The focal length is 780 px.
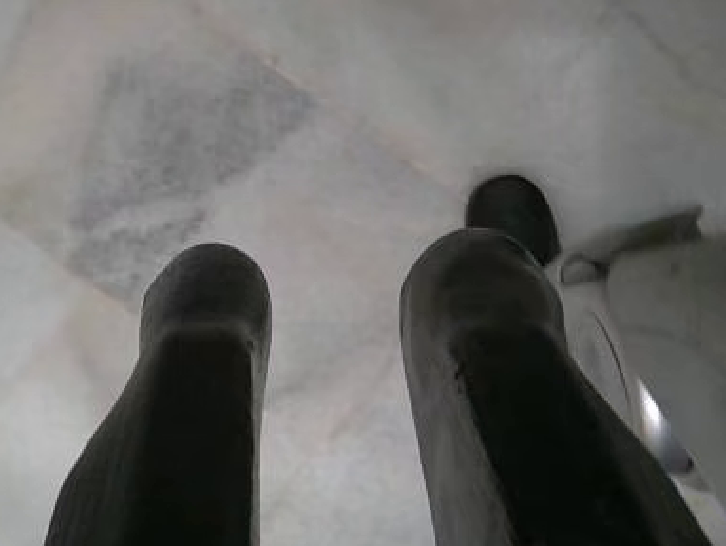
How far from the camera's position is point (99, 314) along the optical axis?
2.134 feet

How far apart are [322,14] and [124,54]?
0.539 feet

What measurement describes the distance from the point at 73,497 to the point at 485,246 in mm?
54

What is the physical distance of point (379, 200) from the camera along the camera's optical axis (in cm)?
62.3

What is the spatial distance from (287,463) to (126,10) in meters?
0.400

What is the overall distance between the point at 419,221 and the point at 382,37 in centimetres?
14.6

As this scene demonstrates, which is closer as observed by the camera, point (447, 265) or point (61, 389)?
point (447, 265)

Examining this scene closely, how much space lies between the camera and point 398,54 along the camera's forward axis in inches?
23.73

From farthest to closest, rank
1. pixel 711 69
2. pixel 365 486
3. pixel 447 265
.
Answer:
pixel 365 486
pixel 711 69
pixel 447 265

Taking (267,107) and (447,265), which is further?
(267,107)

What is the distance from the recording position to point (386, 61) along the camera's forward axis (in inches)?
23.78

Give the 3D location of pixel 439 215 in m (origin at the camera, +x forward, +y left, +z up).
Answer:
(0.623, -0.059, 0.045)

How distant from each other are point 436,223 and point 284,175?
0.127 m

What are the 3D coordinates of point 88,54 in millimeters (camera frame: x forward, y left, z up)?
(613, 226, 180)

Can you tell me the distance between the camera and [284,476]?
0.667m

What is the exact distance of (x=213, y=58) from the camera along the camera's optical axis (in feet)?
1.996

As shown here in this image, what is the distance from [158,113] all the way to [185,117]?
0.023 meters

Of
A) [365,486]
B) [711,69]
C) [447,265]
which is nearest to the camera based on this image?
[447,265]

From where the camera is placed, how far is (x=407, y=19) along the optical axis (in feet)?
1.962

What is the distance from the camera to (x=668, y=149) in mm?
613

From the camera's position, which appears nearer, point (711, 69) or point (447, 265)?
point (447, 265)

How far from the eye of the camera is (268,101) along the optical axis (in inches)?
24.12

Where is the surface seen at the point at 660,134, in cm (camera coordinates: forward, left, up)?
(61.1, -22.4, 10.6)
